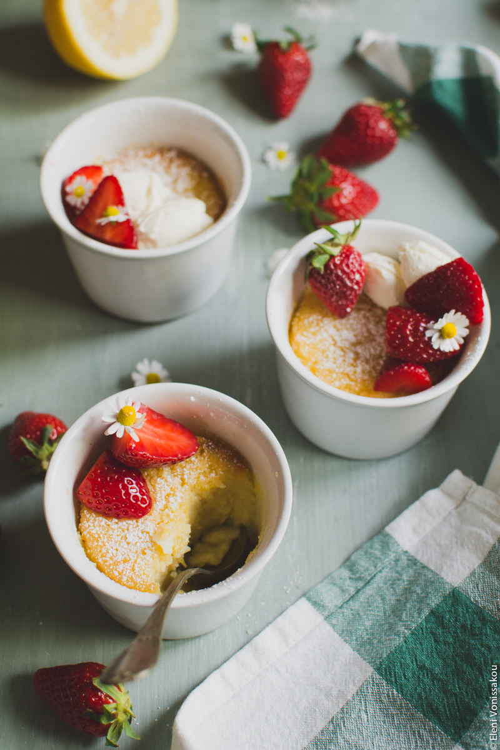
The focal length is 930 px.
Before I do anything, I need to know how wide the strawberry slice on pudding @ (108, 216) is.
=> Roughly 2.4 centimeters.
Width of the ceramic ramekin @ (195, 419) greater than 12 centimeters?
=> no
Could you tell me whether the whole strawberry @ (86, 700) would fit into a gap 6 centimeters wide?
=> yes
Which of these two is further from the camera: the metal spoon @ (154, 625), the strawberry slice on pudding @ (108, 216)?
=> Looks like the strawberry slice on pudding.
